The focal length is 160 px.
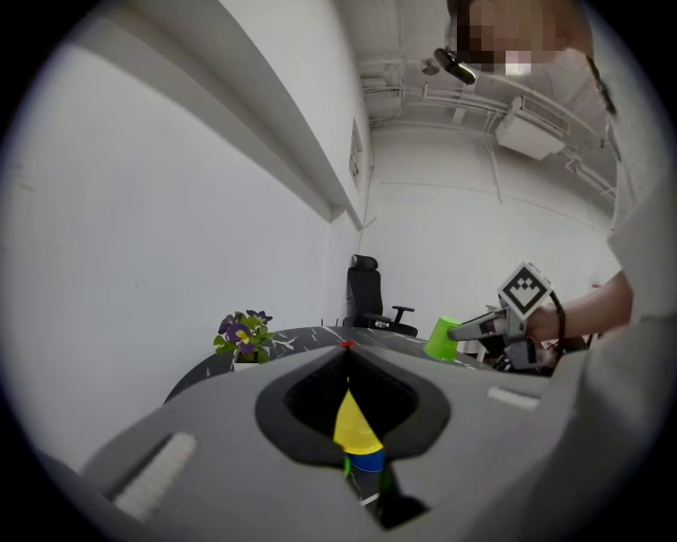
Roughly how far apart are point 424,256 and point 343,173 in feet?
4.312

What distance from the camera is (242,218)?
0.457 meters

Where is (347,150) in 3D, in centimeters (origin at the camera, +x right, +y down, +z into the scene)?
(4.6, -78.3, 91.9)

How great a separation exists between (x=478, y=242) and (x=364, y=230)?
139.7 cm

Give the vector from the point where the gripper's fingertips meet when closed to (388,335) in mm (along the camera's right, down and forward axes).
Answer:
(195, 230, 515)

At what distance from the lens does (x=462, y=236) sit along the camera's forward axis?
5.157 ft

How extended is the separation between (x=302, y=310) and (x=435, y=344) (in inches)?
30.42

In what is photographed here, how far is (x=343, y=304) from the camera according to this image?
1.477 meters

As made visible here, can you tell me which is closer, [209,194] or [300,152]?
[209,194]

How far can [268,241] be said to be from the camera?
593mm

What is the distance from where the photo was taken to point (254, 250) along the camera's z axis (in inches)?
20.76

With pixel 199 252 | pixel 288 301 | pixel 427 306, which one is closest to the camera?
pixel 199 252

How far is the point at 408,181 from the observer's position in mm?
1745

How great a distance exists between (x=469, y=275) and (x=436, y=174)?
1.315 meters

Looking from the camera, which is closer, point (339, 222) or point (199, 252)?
point (199, 252)

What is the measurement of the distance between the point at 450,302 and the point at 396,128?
8.031 ft

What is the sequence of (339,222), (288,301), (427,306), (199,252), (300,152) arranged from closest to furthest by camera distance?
(199,252), (300,152), (288,301), (339,222), (427,306)

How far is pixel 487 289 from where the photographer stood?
147.0 cm

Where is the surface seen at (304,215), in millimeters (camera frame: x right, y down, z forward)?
(-200, -289, 836)

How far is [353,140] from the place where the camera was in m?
1.211

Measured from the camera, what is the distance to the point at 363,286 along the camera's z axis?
1590 mm

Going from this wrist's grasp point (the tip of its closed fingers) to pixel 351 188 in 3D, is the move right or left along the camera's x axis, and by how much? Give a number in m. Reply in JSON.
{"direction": "right", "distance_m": 0.077}

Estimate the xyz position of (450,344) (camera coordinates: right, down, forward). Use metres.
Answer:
(0.214, 0.150, 0.256)

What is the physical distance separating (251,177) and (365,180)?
1.470m

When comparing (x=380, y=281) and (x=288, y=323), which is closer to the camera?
(x=288, y=323)

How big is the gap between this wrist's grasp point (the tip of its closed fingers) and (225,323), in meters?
0.256

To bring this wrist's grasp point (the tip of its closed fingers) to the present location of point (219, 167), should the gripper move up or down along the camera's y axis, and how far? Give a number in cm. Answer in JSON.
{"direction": "up", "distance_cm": 33.5}
